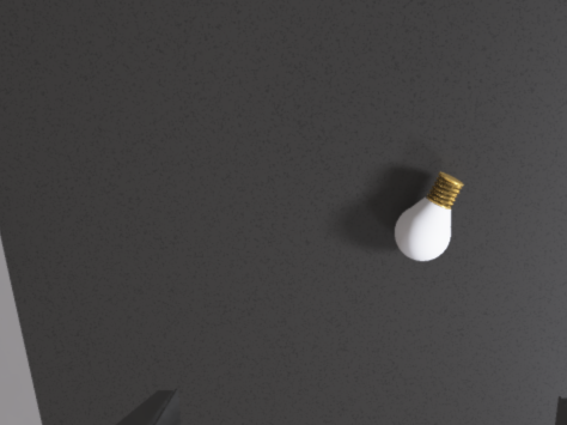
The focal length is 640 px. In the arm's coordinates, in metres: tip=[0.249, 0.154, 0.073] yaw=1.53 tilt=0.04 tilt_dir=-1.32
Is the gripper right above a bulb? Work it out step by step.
Bulb: pixel (428, 222)
Where the gripper would land: (382, 249)
Offset right in the picture ≈ 0.022 m
Offset up in the picture ≈ 0.022 m
Picture right, in the arm's axes = (cos(yaw), sin(yaw)) = (cos(1.53), sin(1.53)) = (0.041, 0.999)
Picture up, in the arm's axes = (-sin(yaw), cos(yaw)) = (-0.999, 0.041)
Move = offset right × picture right + offset up × picture up = 0.022 × (0.041, 0.999) + 0.022 × (-0.999, 0.041) = (-0.021, 0.023) m
New position = tip + move = (0.249, 0.154) + (-0.021, 0.023) = (0.228, 0.177) m
Length of the move = √((-0.021)² + 0.023²) = 0.031 m
Lined up (within 0.02 m)? 0.031 ≥ 0.02, so no
